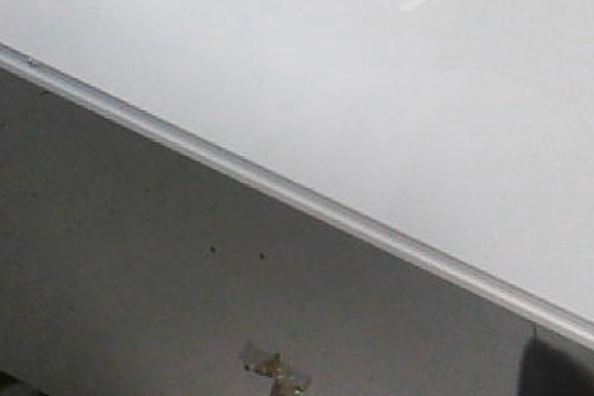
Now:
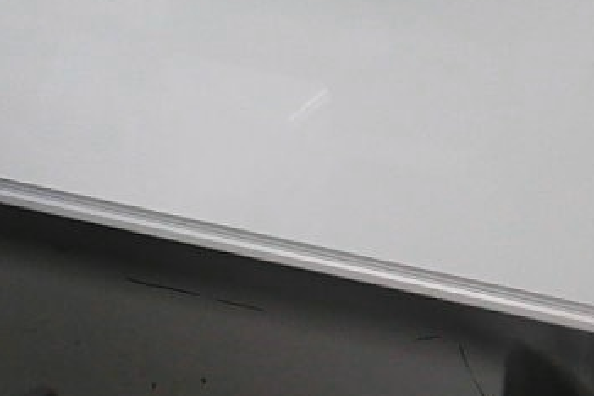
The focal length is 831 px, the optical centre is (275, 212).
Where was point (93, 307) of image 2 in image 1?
[168, 158]
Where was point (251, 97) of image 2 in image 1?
[382, 79]
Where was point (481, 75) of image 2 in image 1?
out of view
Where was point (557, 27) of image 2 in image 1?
out of view
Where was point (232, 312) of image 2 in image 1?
hidden
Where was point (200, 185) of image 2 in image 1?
[304, 150]
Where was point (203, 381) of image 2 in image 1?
[262, 256]
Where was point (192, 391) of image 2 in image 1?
[248, 263]
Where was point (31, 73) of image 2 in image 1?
out of view
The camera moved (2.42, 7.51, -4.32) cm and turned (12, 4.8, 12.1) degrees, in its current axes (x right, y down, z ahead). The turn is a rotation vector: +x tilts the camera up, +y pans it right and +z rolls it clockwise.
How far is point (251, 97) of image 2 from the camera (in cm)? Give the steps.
In image 1: (382, 79)
Lens distortion: small
Without the rotation = (382, 79) rotated by (-12, -4.8, -12.1) degrees = (300, 242)
Disparity in y = 242 - 97 = 145 px
Pixels from centre = 242 - 212 = 30 px
Depth = (focal length × move down - pixels from centre × move ahead) / disparity = (831 × 7.51 - 30 × (-4.32)) / 145 = (6240.81 - (-129.6)) / 145 = 6370.41 / 145 = 43.9 cm
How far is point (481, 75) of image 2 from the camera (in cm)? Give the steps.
In image 1: out of view, so can't triangulate
Estimated depth ≈ 40.6 cm
